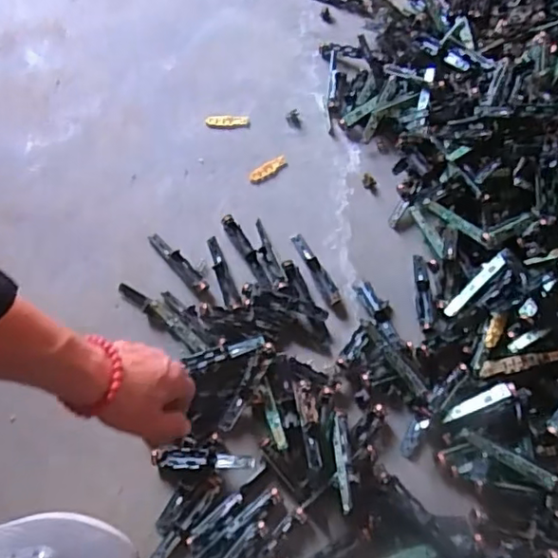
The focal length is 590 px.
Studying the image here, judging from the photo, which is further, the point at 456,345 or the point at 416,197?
the point at 416,197

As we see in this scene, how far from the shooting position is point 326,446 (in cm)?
63.0

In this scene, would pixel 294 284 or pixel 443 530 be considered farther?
pixel 294 284

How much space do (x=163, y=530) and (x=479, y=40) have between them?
0.73 m

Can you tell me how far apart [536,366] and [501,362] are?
3.6 cm

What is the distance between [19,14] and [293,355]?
720mm

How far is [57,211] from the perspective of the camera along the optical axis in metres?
0.73

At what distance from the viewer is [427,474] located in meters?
0.65

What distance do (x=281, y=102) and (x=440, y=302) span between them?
0.36 meters

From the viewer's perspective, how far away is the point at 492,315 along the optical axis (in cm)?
67.3

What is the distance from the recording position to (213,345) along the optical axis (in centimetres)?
67.0

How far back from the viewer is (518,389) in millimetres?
655

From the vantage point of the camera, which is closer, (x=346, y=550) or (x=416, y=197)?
(x=346, y=550)

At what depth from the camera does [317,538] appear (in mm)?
624

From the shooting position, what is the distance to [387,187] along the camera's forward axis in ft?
2.57

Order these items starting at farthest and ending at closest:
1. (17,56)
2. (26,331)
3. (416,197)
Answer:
(17,56) > (416,197) > (26,331)

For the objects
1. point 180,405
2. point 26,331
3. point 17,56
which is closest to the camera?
point 26,331

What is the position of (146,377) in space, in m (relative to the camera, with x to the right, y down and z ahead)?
(-0.102, 0.074, 0.461)

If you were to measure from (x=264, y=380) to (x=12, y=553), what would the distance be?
278mm

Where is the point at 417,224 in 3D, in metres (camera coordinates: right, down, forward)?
(0.176, -0.072, 0.764)

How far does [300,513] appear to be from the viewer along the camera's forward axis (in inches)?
24.26

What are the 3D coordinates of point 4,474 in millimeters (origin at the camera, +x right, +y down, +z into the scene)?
(-288, 202, 631)

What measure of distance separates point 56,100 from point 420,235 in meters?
0.54
